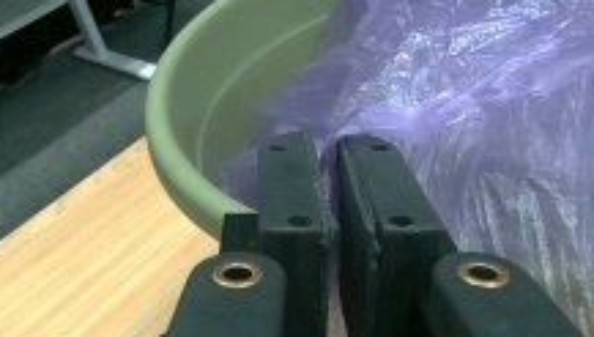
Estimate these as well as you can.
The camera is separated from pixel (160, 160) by 18 cm.
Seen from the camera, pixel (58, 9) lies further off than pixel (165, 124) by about 196 cm.
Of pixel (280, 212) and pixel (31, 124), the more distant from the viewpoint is pixel (31, 124).
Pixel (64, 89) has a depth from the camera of 205 cm.
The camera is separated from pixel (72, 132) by 182 cm.
